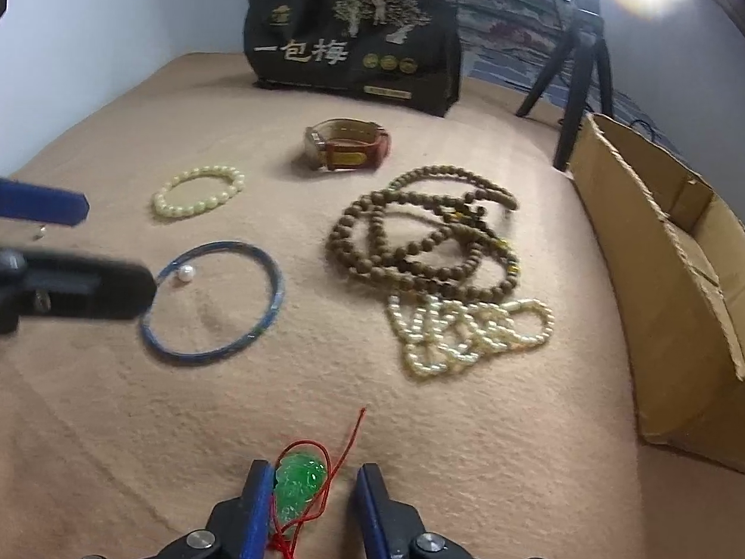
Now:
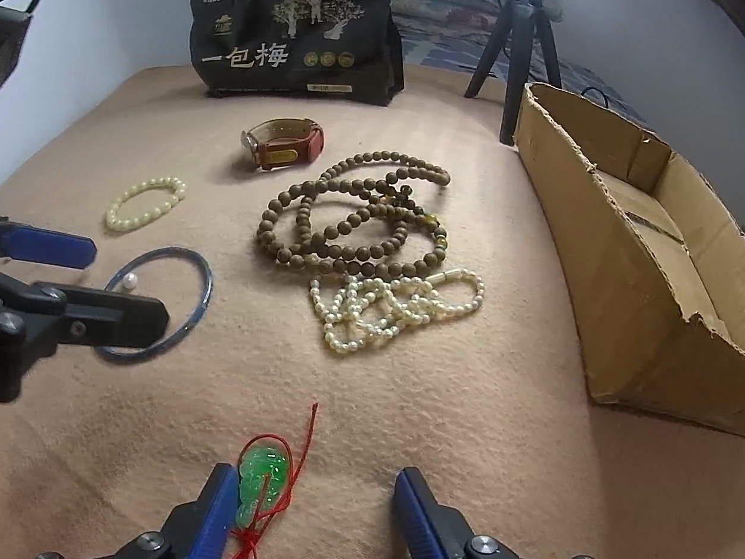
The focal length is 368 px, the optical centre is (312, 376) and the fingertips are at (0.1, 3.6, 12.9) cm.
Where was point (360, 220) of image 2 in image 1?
[442, 238]
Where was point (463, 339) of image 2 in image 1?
[534, 371]
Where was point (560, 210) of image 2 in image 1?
[618, 247]
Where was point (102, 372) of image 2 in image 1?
[154, 372]
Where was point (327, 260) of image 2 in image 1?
[408, 276]
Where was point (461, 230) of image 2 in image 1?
[528, 258]
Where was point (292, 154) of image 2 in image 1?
[359, 158]
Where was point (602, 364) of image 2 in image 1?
[654, 406]
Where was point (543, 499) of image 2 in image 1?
[597, 530]
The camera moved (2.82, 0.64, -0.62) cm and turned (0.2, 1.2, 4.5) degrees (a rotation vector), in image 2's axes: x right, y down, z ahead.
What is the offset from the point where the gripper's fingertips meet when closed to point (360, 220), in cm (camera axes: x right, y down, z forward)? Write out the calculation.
In image 1: (442, 238)
Lens distortion: too large to triangulate
Depth by eye ≈ 17.3 cm
Right of the camera ≈ 2.5 cm
Down from the camera ≈ -7.9 cm
From the fingertips = (right, down, depth) − fingertips = (2.5, -7.9, 17.3) − (0.1, 3.6, 12.9) = (2.4, -11.5, 4.4) cm
Between the fingers? no
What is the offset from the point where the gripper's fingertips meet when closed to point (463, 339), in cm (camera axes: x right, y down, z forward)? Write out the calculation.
In image 1: (534, 371)
Lens distortion: too large to triangulate
Depth by eye ≈ 14.4 cm
Right of the camera ≈ 6.3 cm
Down from the camera ≈ -1.5 cm
From the fingertips = (right, down, depth) − fingertips = (6.3, -1.5, 14.4) − (0.1, 3.6, 12.9) = (6.2, -5.1, 1.5) cm
Between the fingers? no
